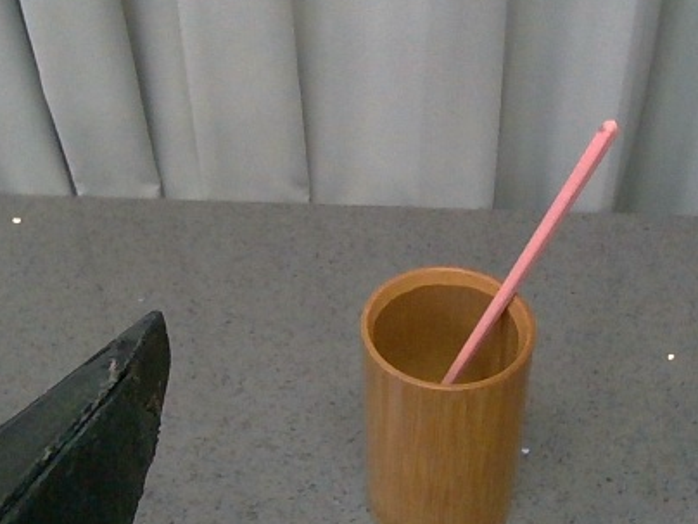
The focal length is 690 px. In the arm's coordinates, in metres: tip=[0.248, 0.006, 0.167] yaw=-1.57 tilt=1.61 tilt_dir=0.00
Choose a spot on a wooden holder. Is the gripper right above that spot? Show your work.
Wooden holder: at (443, 443)
Where the gripper would land: below the image
Error right in the image ≈ 0.013 m
Error up in the image ≈ 0.132 m
Image right, in the arm's axes = (cos(yaw), sin(yaw)) = (cos(-1.57), sin(-1.57)) = (0.001, -1.000)
Image up, in the arm's axes = (-sin(yaw), cos(yaw)) = (1.000, 0.001)
Move = error right · image right + error up · image up = 0.013 · (0.001, -1.000) + 0.132 · (1.000, 0.001) = (0.132, -0.013) m
New position = tip + move = (0.248, 0.006) + (0.132, -0.013) = (0.380, -0.007) m
Distance to move = √(0.132² + (-0.013)²) = 0.133 m
Lined up (within 0.02 m)? 0.133 ≥ 0.02, so no
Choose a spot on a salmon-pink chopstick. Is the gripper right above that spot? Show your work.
Salmon-pink chopstick: at (609, 128)
Where the gripper would land: below the image
Error right in the image ≈ 0.091 m
Error up in the image ≈ 0.201 m
Image right, in the arm's axes = (cos(yaw), sin(yaw)) = (cos(-1.57), sin(-1.57)) = (0.001, -1.000)
Image up, in the arm's axes = (-sin(yaw), cos(yaw)) = (1.000, 0.001)
Move = error right · image right + error up · image up = 0.091 · (0.001, -1.000) + 0.201 · (1.000, 0.001) = (0.201, -0.091) m
New position = tip + move = (0.248, 0.006) + (0.201, -0.091) = (0.449, -0.085) m
Distance to move = √(0.201² + (-0.091)²) = 0.221 m
Lined up (within 0.02 m)? 0.221 ≥ 0.02, so no
